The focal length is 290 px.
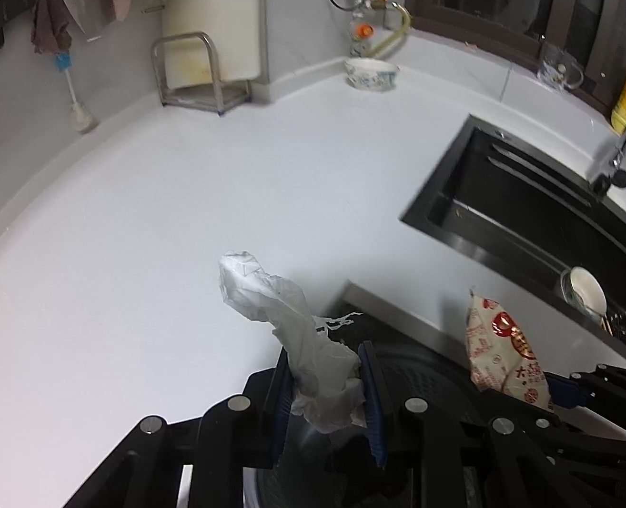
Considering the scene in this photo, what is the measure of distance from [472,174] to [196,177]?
54.2 centimetres

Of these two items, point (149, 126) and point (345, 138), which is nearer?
point (345, 138)

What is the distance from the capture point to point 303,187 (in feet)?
1.09

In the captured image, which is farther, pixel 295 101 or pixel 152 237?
pixel 295 101

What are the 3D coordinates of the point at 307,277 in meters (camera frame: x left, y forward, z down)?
(0.005, 0.254, 0.020)

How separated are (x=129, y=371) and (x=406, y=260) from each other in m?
0.27

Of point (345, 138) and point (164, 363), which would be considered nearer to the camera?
point (164, 363)

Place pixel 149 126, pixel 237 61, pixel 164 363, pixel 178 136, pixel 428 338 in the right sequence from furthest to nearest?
1. pixel 149 126
2. pixel 178 136
3. pixel 237 61
4. pixel 428 338
5. pixel 164 363

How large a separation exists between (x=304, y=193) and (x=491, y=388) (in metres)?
0.27

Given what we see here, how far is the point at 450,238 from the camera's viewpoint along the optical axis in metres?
0.28

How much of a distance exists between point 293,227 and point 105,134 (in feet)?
1.67

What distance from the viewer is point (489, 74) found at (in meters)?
0.48

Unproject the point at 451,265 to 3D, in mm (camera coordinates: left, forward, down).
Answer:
(-135, 262, 10)

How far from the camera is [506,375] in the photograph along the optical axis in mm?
132

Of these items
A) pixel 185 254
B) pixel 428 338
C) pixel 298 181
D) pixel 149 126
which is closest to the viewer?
pixel 428 338

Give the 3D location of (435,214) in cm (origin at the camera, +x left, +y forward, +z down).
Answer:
(-14.5, 32.5, -5.0)

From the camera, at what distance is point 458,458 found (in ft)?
0.16

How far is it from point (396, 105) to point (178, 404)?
1.934ft

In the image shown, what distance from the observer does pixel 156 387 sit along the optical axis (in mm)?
187

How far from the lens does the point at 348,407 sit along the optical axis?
0.327 feet

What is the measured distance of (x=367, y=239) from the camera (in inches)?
11.08

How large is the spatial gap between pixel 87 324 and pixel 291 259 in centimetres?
21.7

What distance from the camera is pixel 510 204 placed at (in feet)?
1.75
